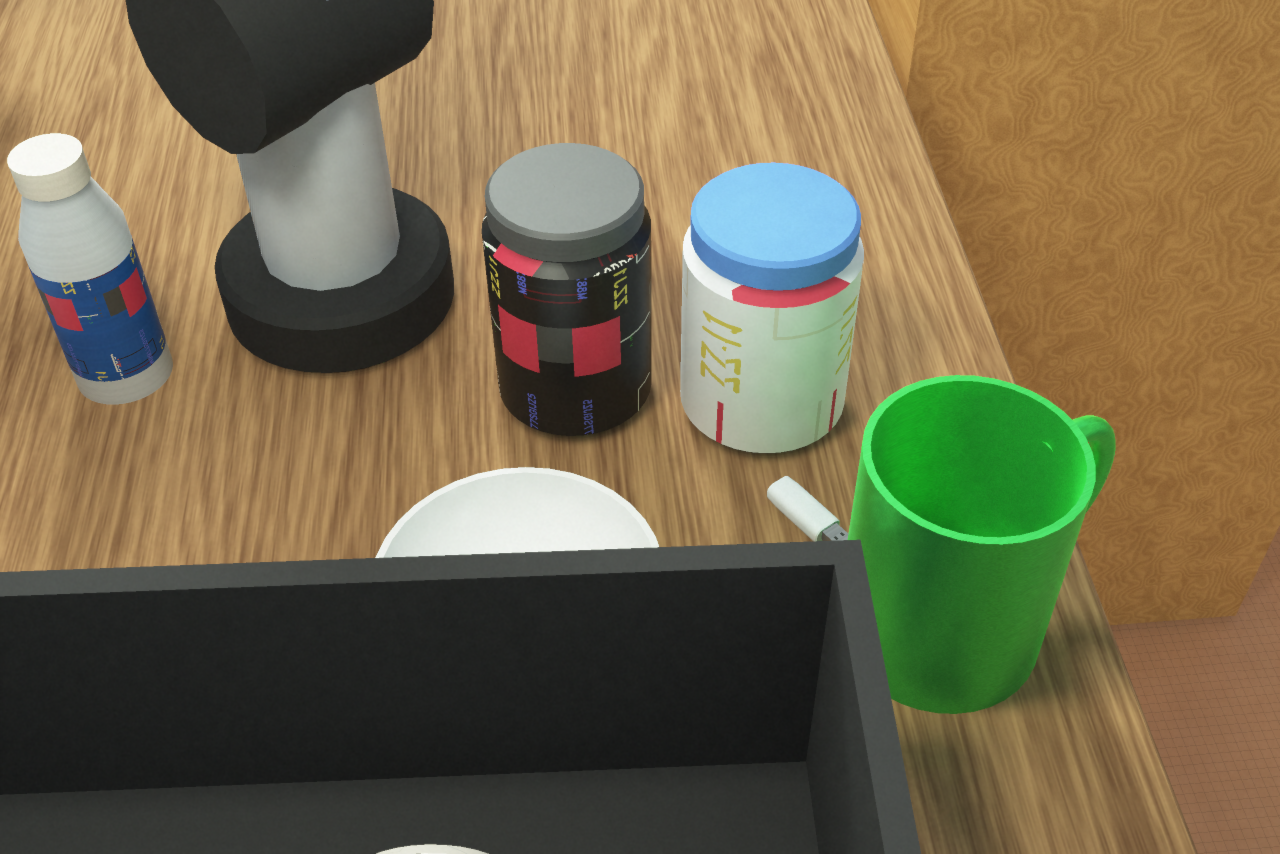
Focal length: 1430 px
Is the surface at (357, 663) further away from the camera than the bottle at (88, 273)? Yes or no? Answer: No
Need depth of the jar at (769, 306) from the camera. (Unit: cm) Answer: ~57.4 cm
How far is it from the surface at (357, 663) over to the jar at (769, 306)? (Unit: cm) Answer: ~21.8 cm
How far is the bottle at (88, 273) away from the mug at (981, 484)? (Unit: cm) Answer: ~38.5 cm
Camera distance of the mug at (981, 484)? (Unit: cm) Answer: ~56.5 cm
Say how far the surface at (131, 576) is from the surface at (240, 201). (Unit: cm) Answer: ~37.6 cm
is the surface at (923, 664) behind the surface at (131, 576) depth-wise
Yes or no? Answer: Yes
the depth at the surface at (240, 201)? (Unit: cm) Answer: ~77.6 cm
